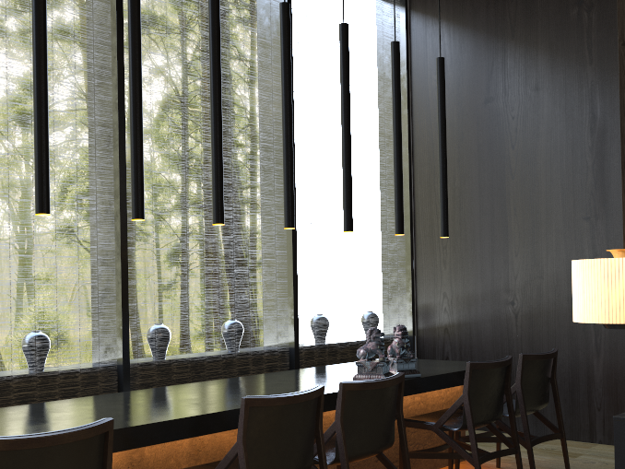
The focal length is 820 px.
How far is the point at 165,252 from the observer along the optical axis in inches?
215

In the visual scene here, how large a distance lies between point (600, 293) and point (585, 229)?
3856 millimetres

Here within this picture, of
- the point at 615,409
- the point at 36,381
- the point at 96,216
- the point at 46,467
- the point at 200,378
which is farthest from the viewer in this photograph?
the point at 615,409

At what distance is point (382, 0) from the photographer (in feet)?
24.0

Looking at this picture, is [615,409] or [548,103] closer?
[615,409]

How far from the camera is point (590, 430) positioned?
20.0 feet

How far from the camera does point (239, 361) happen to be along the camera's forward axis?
585 cm

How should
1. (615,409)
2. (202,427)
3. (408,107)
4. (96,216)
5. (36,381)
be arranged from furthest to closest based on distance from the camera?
(408,107), (615,409), (96,216), (36,381), (202,427)

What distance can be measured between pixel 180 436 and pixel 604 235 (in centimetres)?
391

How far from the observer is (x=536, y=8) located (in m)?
6.57

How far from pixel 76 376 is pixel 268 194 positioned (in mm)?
2165

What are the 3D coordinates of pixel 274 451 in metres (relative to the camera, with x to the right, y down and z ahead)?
(-0.16, 0.89, 3.32)

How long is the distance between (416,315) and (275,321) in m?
1.56

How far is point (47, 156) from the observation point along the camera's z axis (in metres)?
3.53

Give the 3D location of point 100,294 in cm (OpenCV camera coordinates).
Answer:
(-129, 37, 509)

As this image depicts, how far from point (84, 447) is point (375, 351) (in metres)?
2.27

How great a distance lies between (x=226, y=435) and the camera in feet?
13.5

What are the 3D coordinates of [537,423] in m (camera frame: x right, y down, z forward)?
(1.82, 1.52, 6.41)

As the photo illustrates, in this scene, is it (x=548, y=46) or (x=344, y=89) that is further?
(x=548, y=46)

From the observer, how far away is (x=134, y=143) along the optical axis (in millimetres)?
3862

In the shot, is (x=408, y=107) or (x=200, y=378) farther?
(x=408, y=107)

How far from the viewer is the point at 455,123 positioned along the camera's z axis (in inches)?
278

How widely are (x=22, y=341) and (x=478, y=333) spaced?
12.1ft
